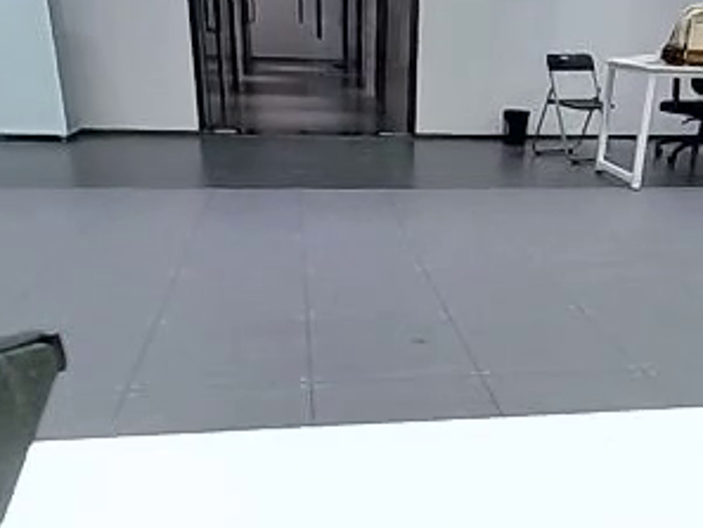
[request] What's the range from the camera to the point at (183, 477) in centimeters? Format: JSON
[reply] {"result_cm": 37.0}
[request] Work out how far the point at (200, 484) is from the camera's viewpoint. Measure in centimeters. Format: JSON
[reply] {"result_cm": 36.3}
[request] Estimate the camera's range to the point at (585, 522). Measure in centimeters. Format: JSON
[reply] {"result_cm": 32.9}
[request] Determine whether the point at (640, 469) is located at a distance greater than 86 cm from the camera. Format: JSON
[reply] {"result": false}
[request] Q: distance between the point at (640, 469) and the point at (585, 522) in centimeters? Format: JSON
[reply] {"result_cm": 5.9}
